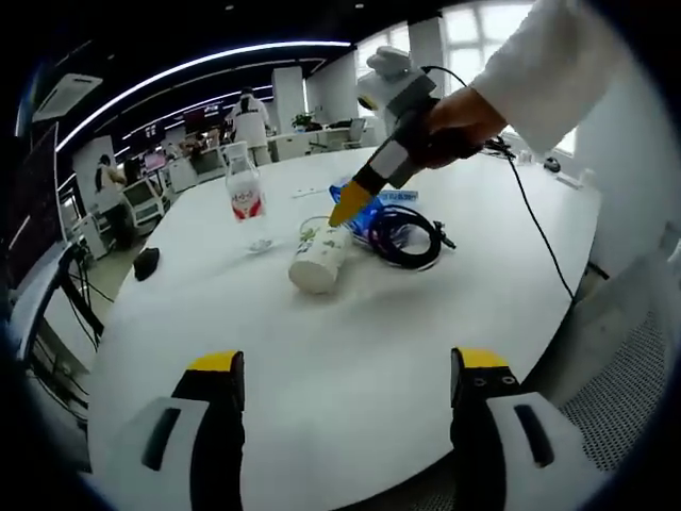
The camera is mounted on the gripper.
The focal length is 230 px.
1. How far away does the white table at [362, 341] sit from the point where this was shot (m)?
0.207 m
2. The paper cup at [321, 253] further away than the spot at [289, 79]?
no
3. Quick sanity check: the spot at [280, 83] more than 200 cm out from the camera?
yes
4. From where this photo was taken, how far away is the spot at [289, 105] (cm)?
477.5 cm
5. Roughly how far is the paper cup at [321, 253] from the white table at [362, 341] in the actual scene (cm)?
10.2 cm
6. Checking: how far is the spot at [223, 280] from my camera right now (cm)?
29.4 cm
